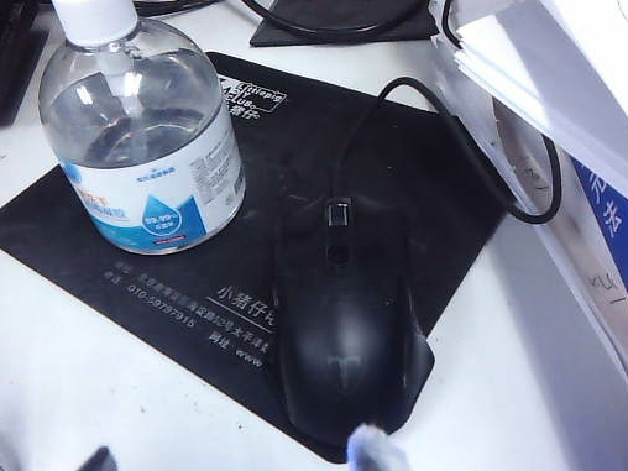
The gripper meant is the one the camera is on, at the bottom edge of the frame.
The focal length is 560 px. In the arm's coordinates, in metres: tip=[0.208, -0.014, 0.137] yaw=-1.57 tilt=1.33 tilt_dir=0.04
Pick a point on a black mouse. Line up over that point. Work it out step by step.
Black mouse: pixel (354, 354)
Going straight down, the gripper lands: below the picture
Gap right in the picture ≈ 0.019 m
Gap up in the picture ≈ 0.075 m
Picture right, in the arm's axes = (cos(yaw), sin(yaw)) = (cos(-1.57), sin(-1.57)) = (0.001, -1.000)
Picture up, in the arm's axes = (-sin(yaw), cos(yaw)) = (1.000, 0.001)
Move = gap right × picture right + gap up × picture up = 0.019 × (0.001, -1.000) + 0.075 × (1.000, 0.001) = (0.075, -0.019) m
New position = tip + move = (0.208, -0.014) + (0.075, -0.019) = (0.283, -0.033) m
Distance to move = √(0.075² + (-0.019)²) = 0.077 m
Lined up before moving (within 0.02 m)? 0.077 ≥ 0.02, so no
